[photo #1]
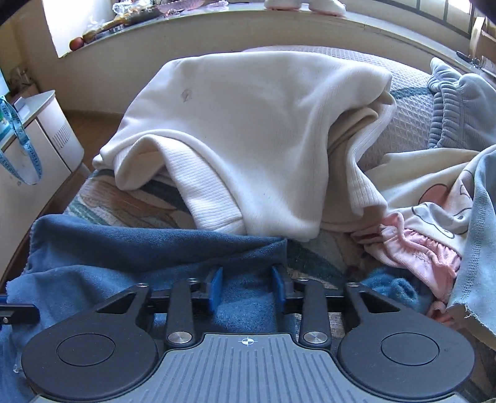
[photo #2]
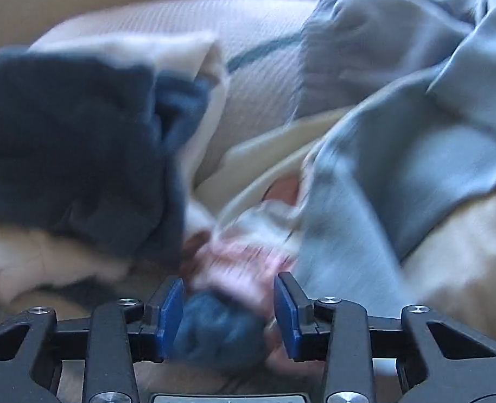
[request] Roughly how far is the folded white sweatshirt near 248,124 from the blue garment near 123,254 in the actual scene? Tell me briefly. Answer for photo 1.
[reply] Around 15.5 centimeters.
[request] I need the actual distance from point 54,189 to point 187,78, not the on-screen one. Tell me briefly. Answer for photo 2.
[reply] Roughly 11.4 centimeters.
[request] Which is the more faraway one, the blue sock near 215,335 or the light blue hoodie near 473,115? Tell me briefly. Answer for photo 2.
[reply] Farther: the light blue hoodie
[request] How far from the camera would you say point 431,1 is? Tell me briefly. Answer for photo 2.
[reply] About 30.7 centimeters from the camera.
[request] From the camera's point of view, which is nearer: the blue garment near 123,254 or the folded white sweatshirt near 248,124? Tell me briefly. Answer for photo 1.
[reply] Closer: the blue garment
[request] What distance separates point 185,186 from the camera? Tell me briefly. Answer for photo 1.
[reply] 17.8 centimeters or so.
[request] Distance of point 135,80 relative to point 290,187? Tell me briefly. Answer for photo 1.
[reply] Somewhere around 92.4 centimeters.
